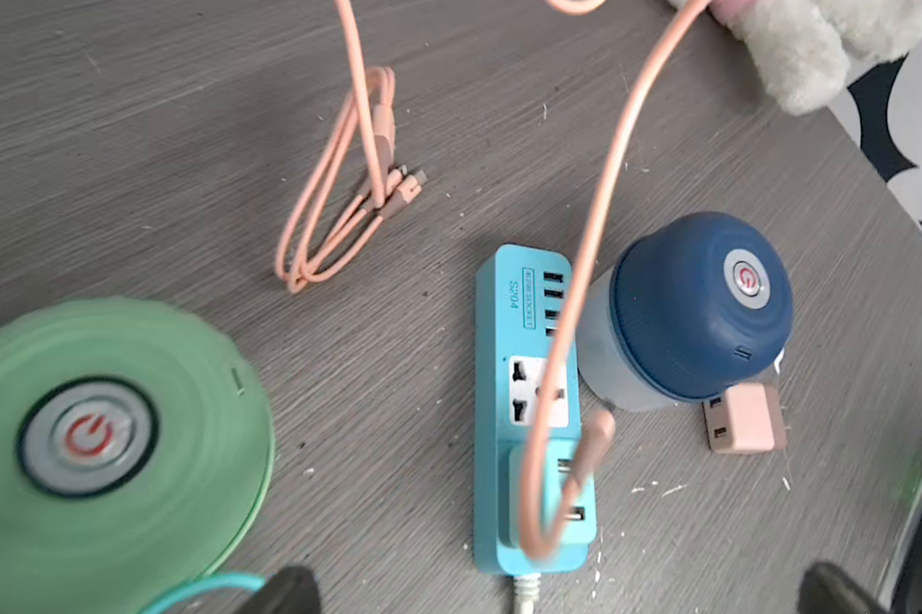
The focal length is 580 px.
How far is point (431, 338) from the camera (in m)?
0.313
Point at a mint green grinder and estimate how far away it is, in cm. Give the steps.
Pixel: (82, 465)
Endpoints: (3, 328), (155, 596)
Size in the image = sqrt((155 - 3)**2 + (596 - 328)**2) = 308 px
Physical size ~ 7.5 cm
Depth = focal length * physical size / size in the image = 580 * 7.5 / 308 = 14.1 cm
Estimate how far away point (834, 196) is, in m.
0.555
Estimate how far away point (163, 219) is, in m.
0.274
